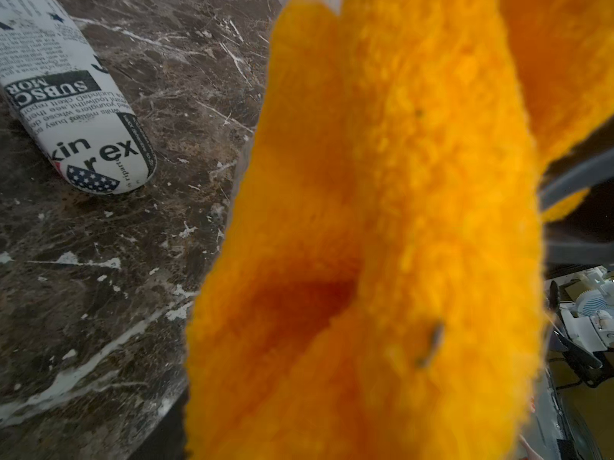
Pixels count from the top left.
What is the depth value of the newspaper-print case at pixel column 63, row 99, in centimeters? 15.6 centimeters from the camera.
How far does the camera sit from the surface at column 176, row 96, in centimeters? The surface at column 176, row 96 sits about 26.2 centimeters away.
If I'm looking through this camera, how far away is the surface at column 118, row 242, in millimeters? That's 174 millimeters.
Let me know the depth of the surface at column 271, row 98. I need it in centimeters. About 6.5 centimeters from the camera.
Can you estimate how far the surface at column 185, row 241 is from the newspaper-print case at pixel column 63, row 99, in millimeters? It's about 112 millimeters.
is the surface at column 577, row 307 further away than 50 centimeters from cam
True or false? true
